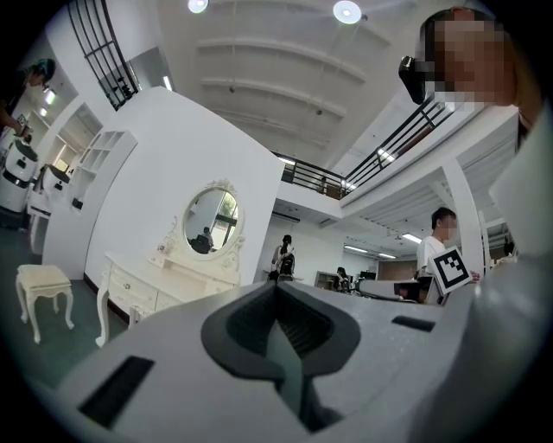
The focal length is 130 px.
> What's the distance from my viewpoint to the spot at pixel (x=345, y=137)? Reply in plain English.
Around 402 cm.
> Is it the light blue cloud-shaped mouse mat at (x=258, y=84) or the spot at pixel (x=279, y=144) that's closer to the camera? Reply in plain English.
I can't answer that: there isn't a light blue cloud-shaped mouse mat in the photo.
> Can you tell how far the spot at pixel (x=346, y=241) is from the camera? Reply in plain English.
481 cm from the camera.
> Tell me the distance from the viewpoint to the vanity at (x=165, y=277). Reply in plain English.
Approximately 63 cm.
